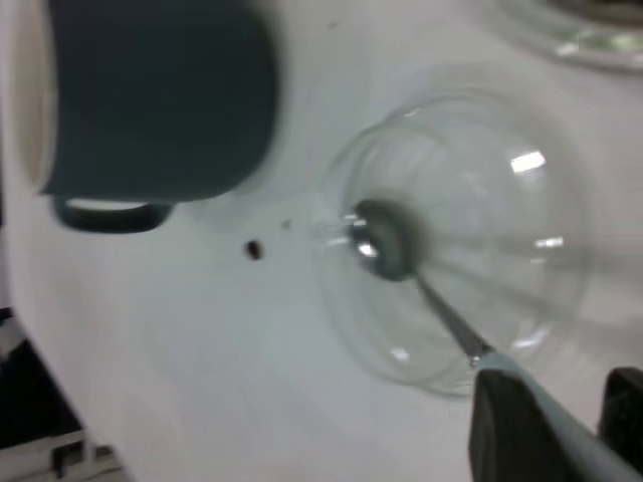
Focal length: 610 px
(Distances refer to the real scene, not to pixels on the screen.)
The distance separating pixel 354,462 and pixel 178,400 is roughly 17 cm.
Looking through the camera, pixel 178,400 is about 38 cm away.
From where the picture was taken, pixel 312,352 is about 25 cm away.
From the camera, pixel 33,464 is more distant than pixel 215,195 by 130 cm.
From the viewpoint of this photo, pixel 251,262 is 29 cm away.
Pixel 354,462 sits 24 cm from the camera.
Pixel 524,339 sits 17 cm from the camera.
